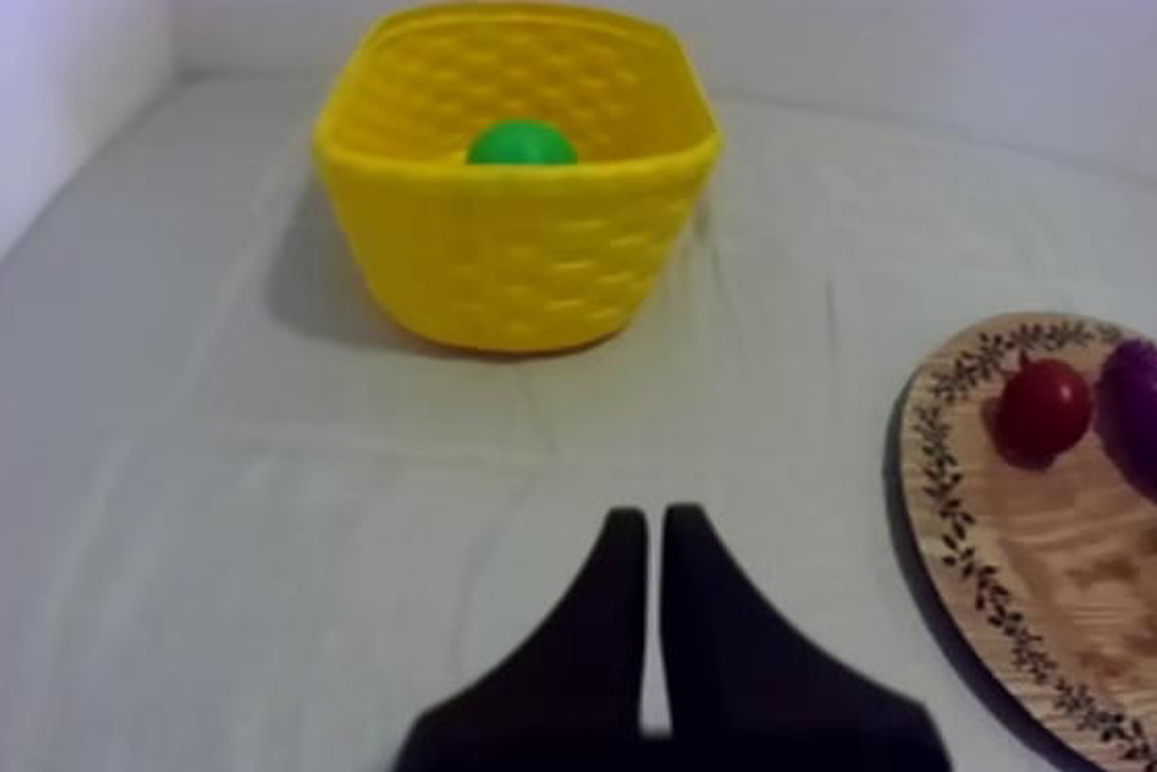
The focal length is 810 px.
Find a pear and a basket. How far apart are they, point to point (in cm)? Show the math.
Pear: pixel (522, 141), depth ≈ 43.5 cm
Basket: pixel (512, 230), depth ≈ 33.3 cm
Difference in the image plane ≈ 7.5 cm
Depth difference = 43.5 - 33.3 = 10.2 cm
Total distance = √(difference in the image plane² + depth difference²) = √(7.5² + 10.2²) = 12.7 cm
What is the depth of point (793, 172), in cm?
58.8
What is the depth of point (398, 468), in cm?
35.9
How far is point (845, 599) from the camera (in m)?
0.336
